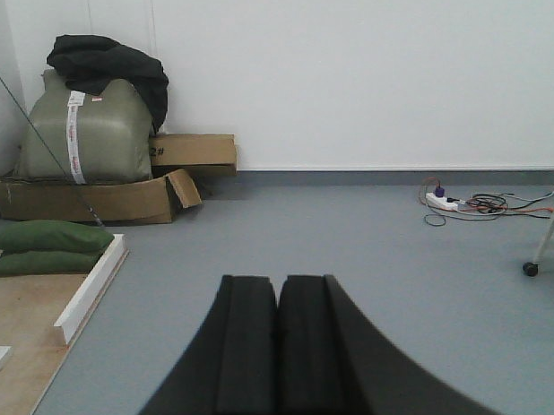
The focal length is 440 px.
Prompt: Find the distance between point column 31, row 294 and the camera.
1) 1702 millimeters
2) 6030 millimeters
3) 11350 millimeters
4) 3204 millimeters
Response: 1) 1702 millimeters

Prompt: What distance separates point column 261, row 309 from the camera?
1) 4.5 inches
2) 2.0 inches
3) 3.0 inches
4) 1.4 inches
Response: 1) 4.5 inches

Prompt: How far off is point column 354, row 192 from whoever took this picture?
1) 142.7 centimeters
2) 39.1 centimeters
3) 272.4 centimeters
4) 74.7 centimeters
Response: 3) 272.4 centimeters

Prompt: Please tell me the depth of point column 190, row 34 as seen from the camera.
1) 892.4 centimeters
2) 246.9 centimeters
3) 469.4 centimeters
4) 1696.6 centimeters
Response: 2) 246.9 centimeters

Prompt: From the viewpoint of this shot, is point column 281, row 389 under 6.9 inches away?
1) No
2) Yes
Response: 2) Yes

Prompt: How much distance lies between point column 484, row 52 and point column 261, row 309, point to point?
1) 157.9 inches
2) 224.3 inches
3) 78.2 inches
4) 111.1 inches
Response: 4) 111.1 inches

